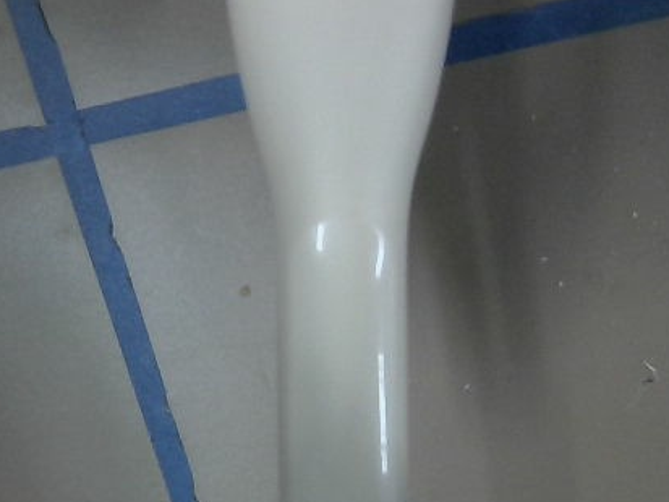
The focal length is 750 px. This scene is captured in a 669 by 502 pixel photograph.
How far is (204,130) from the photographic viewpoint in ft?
0.68

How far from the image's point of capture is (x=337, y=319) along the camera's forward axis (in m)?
0.12

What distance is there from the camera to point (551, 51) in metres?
0.20

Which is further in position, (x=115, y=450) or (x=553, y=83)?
(x=115, y=450)

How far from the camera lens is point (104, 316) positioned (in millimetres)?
226

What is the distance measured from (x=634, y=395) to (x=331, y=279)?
149 millimetres

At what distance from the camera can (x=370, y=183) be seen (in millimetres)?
124

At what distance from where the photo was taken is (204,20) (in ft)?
0.65

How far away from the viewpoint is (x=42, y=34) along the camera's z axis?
0.655 ft

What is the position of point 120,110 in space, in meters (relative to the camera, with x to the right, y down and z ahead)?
(-0.059, -0.038, 0.206)

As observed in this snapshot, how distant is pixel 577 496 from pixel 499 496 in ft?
0.08

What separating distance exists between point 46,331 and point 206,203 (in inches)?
2.62

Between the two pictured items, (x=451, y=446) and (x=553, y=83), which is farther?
(x=451, y=446)

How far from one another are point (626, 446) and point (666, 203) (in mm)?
79

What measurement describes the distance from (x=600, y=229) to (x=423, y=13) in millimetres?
116

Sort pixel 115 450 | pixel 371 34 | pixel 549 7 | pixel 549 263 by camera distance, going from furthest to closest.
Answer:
pixel 115 450
pixel 549 263
pixel 549 7
pixel 371 34

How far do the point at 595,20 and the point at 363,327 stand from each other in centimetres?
12.0

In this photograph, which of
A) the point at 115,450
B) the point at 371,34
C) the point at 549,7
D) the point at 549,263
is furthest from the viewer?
the point at 115,450

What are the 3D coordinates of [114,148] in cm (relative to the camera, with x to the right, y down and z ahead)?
(-6.2, -2.9, 20.9)

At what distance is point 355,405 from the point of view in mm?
124

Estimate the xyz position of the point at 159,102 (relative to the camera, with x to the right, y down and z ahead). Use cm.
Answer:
(-4.8, -4.0, 20.6)

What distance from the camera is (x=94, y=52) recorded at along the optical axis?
0.660 ft
